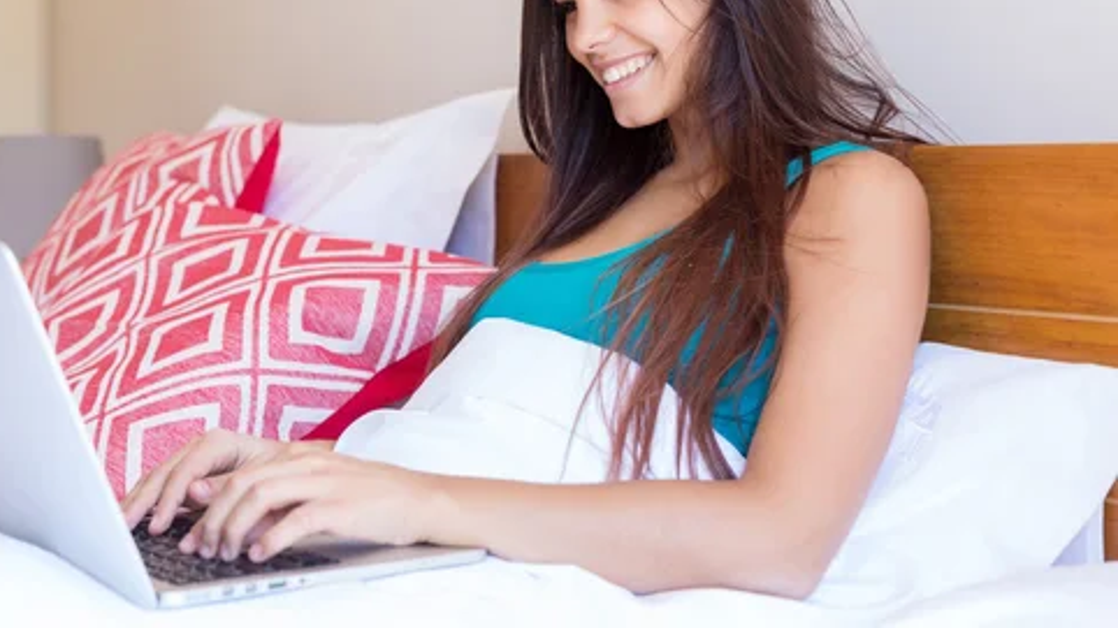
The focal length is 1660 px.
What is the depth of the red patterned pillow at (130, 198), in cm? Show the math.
Endpoints: (23, 260), (280, 143)
Actual span: about 37.1 cm
Span in pixels = sqrt((280 - 23)^2 + (260 - 143)^2) = 282 px
Distance = focal length * actual span / span in pixels = 1660 * 37.1 / 282 = 218.4 cm
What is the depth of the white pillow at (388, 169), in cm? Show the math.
Endpoints: (275, 163), (493, 161)
Actual span: about 28.1 cm
Span in pixels = sqrt((493 - 275)^2 + (163 - 161)^2) = 218 px
Distance = focal length * actual span / span in pixels = 1660 * 28.1 / 218 = 214.0 cm
